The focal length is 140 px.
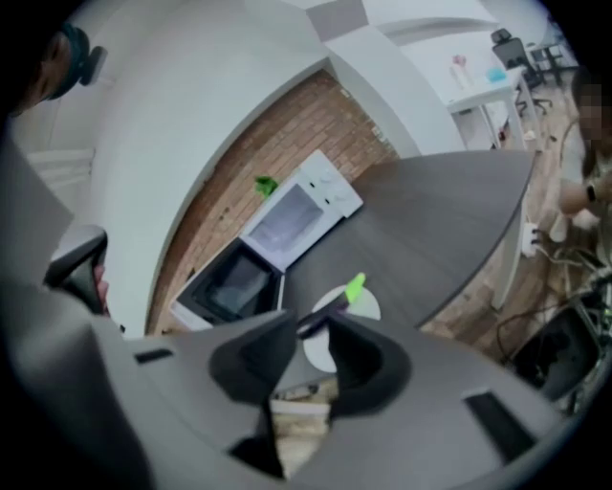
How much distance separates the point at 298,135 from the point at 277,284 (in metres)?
0.795

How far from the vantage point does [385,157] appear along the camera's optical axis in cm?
78.3

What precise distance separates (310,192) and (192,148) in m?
0.731

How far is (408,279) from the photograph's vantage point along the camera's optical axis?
19.1cm

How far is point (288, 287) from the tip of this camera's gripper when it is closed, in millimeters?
376

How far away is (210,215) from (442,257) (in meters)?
1.101

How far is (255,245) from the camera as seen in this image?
534mm

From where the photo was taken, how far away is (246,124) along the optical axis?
614 millimetres

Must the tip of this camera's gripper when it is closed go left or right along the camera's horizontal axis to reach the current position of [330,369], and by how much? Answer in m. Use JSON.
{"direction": "right", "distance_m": 0.038}

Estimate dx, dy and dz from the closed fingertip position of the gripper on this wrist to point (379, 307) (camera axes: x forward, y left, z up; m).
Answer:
(0.092, -0.116, -0.050)

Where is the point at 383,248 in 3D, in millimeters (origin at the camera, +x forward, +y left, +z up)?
(278, -155, -15)

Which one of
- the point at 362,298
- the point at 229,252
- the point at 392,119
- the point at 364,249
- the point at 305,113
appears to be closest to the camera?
the point at 362,298

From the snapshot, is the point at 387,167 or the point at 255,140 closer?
the point at 387,167

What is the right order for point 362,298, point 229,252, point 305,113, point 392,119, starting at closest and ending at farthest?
point 362,298, point 229,252, point 392,119, point 305,113

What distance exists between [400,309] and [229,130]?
934mm

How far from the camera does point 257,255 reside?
517 mm

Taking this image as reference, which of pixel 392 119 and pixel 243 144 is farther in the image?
pixel 243 144

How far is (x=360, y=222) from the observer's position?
0.421 m

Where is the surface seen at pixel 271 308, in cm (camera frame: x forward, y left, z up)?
(37.3, 10.5, -18.7)

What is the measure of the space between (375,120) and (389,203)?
0.717m

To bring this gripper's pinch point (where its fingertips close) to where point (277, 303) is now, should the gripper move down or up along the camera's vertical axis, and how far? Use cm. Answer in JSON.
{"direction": "down", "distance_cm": 13.5}

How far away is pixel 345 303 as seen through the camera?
0.220m

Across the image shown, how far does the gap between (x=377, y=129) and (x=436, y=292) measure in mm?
986

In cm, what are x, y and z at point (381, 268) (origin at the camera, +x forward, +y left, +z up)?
(25.0, -13.5, -5.1)

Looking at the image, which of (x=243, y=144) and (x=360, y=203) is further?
(x=243, y=144)

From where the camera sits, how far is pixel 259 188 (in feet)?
1.774

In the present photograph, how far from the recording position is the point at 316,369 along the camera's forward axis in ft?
0.598
